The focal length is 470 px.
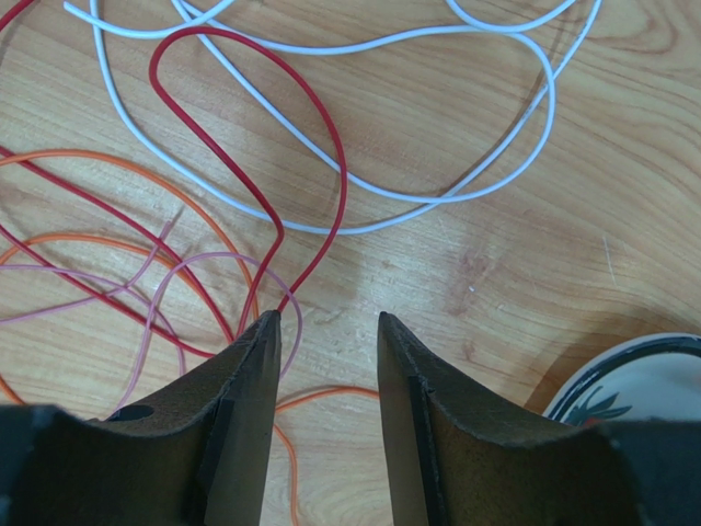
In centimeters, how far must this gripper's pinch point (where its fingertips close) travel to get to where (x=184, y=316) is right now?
5.6

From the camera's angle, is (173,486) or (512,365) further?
(512,365)

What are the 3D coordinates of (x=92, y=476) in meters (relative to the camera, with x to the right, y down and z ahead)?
(-0.021, 0.017, 0.037)

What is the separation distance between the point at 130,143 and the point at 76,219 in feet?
0.106

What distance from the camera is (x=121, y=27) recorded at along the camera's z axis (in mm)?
136

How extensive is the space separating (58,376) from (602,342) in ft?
0.694

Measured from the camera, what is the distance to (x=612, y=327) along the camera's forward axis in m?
0.192

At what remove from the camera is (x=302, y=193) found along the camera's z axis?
15.9 centimetres

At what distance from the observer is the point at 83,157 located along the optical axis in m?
0.147

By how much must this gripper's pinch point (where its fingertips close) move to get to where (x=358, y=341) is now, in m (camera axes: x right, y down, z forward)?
(0.010, 0.010, 0.031)

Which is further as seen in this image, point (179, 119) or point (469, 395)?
point (179, 119)

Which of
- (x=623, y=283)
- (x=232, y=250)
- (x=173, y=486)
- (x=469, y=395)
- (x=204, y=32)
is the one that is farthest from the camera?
(x=623, y=283)

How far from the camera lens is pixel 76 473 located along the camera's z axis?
0.035 metres

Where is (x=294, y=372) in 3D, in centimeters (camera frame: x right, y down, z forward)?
(-2.2, 4.2, 18.1)

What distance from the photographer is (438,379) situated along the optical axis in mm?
93

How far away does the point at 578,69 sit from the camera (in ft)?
0.519

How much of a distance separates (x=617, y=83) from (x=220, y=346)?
0.166 m

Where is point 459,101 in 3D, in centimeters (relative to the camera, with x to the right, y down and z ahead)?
(3.5, -5.3, 15.6)

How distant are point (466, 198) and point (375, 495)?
133mm

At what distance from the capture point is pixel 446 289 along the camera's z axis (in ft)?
0.583

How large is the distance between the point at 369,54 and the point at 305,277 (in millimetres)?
77

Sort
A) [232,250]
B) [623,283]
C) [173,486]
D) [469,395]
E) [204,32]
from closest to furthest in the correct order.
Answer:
[173,486] → [469,395] → [204,32] → [232,250] → [623,283]

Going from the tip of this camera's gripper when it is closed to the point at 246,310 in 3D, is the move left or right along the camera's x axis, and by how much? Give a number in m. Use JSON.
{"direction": "left", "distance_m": 0.030}

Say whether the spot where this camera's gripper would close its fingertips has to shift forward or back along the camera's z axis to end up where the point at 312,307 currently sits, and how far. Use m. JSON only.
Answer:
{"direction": "forward", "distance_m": 0.024}

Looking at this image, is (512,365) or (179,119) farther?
(512,365)

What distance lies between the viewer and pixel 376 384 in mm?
187

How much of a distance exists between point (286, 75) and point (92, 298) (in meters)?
0.101
